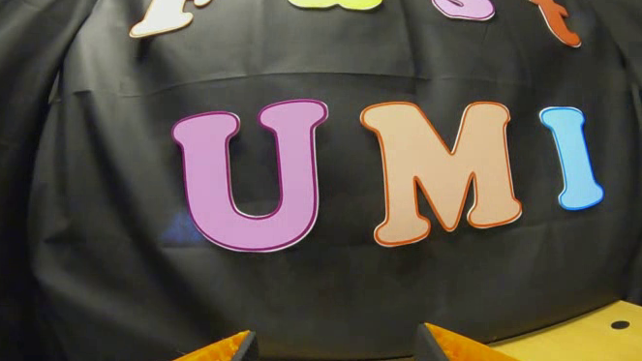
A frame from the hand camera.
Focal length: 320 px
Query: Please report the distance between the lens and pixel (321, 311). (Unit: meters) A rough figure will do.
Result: approximately 0.57 m
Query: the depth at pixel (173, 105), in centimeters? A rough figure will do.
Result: approximately 61 cm
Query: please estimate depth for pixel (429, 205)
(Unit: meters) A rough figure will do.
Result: approximately 0.58 m
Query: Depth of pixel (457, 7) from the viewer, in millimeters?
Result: approximately 646 mm
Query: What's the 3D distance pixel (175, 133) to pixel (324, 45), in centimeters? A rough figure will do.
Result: approximately 38 cm
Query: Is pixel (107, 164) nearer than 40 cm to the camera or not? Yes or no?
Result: no
